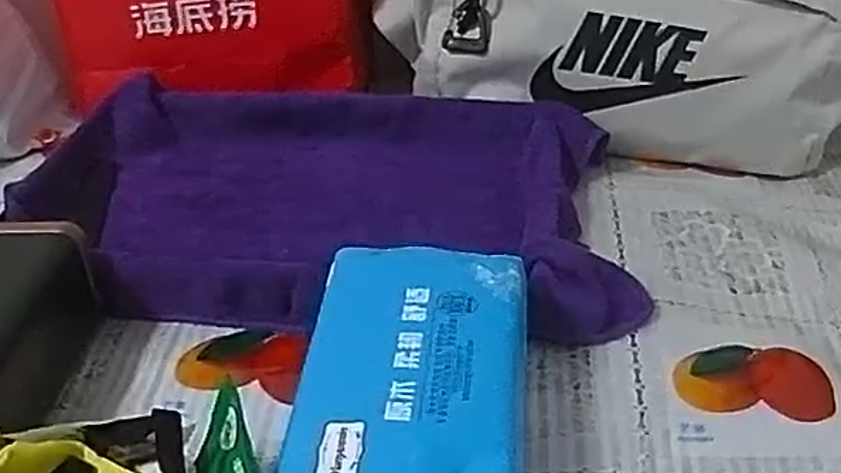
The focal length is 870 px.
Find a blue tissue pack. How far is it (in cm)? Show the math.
Position in the image: (401, 460)
Edges: (289, 423), (522, 427)
Span in the image = sqrt((522 - 289)^2 + (427 - 423)^2) = 233 px
True span ≈ 8.6 cm
Distance from the camera = focal length * true span / span in the image = 870 * 8.6 / 233 = 32.1 cm
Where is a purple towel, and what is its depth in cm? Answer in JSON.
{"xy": [220, 204], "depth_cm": 53.6}
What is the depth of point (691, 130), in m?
0.56
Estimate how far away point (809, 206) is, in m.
0.55
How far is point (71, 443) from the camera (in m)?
0.32
